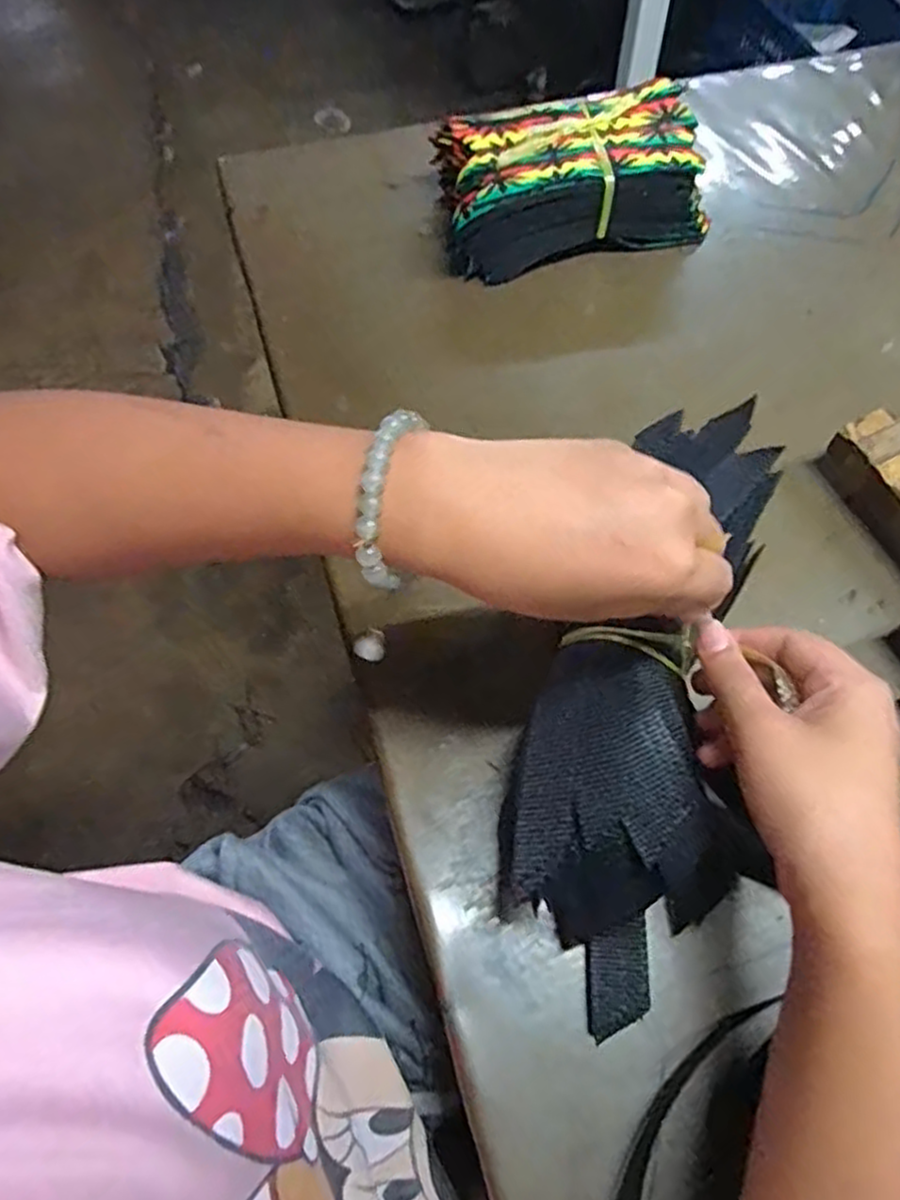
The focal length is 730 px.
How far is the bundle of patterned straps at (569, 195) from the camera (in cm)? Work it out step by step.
Opposite edges: (443, 205), (701, 156)
Real size ≈ 19.4 cm
Apparent size = √((701 − 443)² + (205 − 156)²) = 263 px
Depth = focal length × real size ÷ apparent size = 730 × 19.4 ÷ 263 = 53.8 cm
